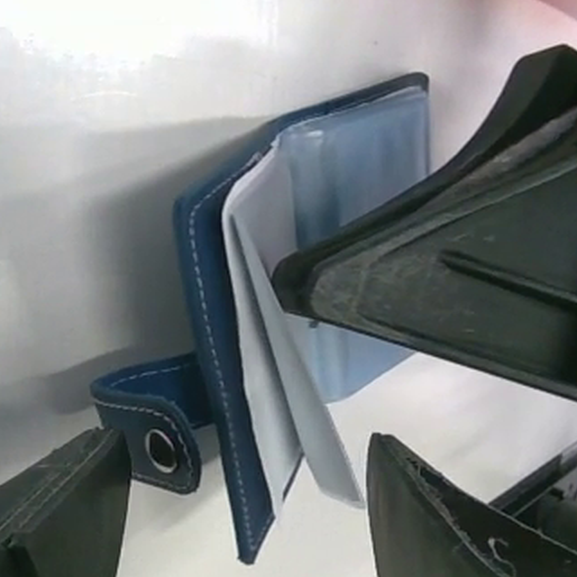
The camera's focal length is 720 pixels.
Measured at the fingertips, my distance to the strap is 2.4 cm.
